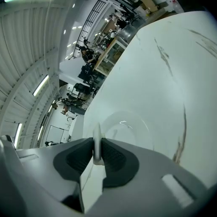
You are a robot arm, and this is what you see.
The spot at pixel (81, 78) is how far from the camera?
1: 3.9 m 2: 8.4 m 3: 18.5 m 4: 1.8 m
1: 3.9 m
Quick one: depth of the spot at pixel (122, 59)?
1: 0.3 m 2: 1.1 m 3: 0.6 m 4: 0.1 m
1: 0.3 m
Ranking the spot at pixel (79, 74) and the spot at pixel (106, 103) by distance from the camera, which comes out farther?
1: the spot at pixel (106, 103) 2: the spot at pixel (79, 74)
2: the spot at pixel (79, 74)
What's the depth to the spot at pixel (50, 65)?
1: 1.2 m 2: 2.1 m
2: 2.1 m
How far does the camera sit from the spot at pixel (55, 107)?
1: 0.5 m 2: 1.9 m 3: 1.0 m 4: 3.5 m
2: 1.9 m
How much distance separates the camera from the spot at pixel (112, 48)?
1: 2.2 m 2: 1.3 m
1: 2.2 m
